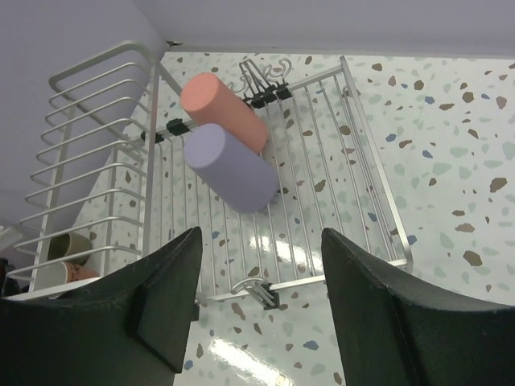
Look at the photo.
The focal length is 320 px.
1. Depth reading at the dish rack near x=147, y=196?
A) 33 cm B) 15 cm C) 72 cm
A) 33 cm
2. Side of the dish rack with respect to the end effector: left or right?
A) right B) left
B) left
